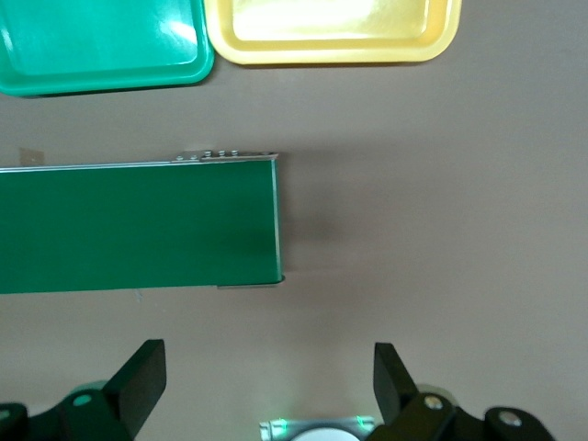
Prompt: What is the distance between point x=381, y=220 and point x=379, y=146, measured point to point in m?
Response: 0.100 meters

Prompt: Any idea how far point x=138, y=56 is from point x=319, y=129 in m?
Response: 0.223 meters

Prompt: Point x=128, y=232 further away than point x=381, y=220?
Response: no

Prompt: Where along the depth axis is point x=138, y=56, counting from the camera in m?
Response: 0.399 meters

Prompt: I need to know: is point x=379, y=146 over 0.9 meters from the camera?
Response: no

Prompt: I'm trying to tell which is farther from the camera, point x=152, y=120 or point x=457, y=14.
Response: point x=152, y=120

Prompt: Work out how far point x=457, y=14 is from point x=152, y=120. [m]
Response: 0.359 meters

